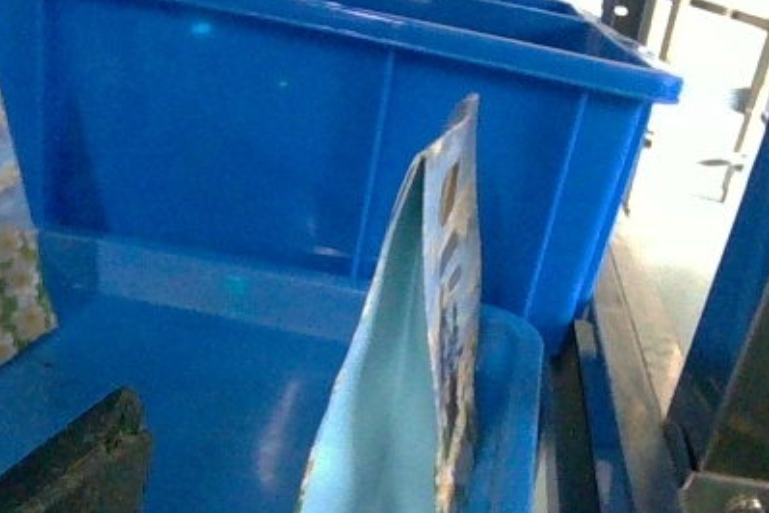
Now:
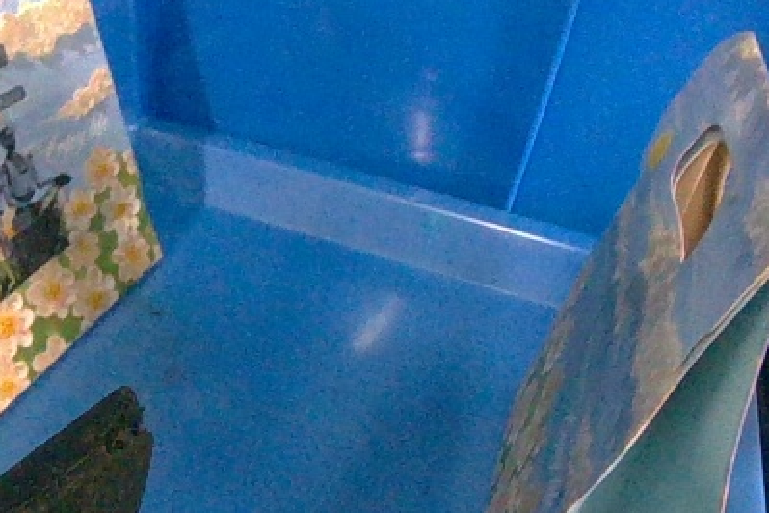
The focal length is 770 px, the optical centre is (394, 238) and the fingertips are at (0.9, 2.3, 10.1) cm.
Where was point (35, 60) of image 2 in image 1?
out of view
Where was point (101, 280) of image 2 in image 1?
[1, 335]
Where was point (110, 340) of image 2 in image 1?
[6, 384]
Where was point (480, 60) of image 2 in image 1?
[322, 158]
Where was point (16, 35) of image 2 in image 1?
out of view
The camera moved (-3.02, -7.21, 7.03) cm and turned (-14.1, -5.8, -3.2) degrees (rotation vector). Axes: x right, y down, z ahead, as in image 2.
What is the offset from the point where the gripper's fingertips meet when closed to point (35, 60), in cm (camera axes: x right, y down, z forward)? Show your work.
Same point in image 1: out of view, so can't triangulate
Estimated depth ≈ 26.7 cm
Right of the camera = (x − centre x) × depth / focal length = (35 − 394) × 26.7 / 770 = -12.4 cm
Down from the camera = (y − centre y) × depth / focal length = (60 − 238) × 26.7 / 770 = -6.2 cm
From the fingertips = (right, down, depth) − fingertips = (-12.4, -6.2, 26.7) − (0.9, 2.3, 10.1) = (-13.3, -8.5, 16.6) cm
If I closed now, would that point be between the fingertips? no
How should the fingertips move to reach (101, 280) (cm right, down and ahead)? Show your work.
Same point in image 1: (1, 335)
Lens distortion: small
Without the rotation = (1, 335) rotated by (14.1, 5.8, 3.2) degrees = (95, 125)
Shift in y = 125 − 280 = -155 px
Pixels from centre = 125 − 238 = -113 px
Depth = (focal length × move down − pixels from centre × move ahead) / shift = (770 × (-7.21) − (-113) × 7.03) / (-155) = (-5551.7 − (-794.39)) / (-155) = -4757.31 / (-155) = 30.7 cm
Right of the camera = (x − centre x) × depth / focal length = (101 − 394) × 30.7 / 770 = -11.7 cm
Down from the camera = (y − centre y) × depth / focal length = (280 − 238) × 30.7 / 770 = 1.7 cm
From the fingertips = (right, down, depth) − fingertips = (-11.7, 1.7, 30.7) − (0.9, 2.3, 10.1) = (-12.6, -0.6, 20.6) cm
If I closed now, would that point be between the fingertips? no
